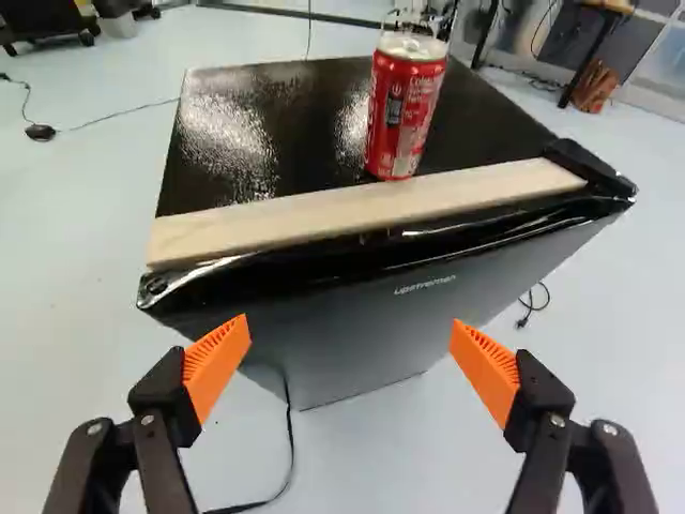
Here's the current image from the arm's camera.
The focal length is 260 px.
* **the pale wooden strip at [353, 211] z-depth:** 24 centimetres
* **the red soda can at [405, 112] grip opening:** 5 centimetres
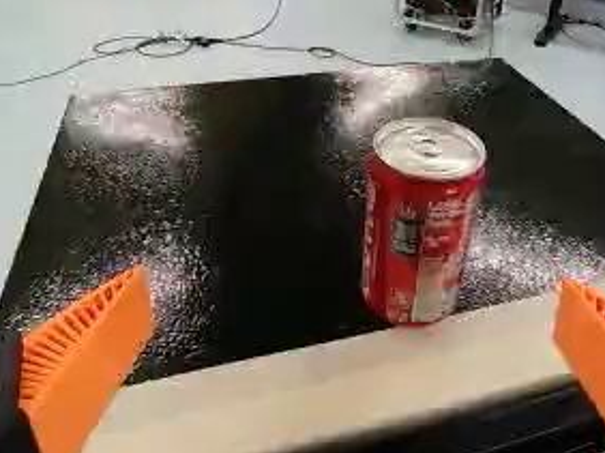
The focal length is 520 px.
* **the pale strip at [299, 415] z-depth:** 25 centimetres
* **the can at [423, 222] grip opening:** 6 centimetres
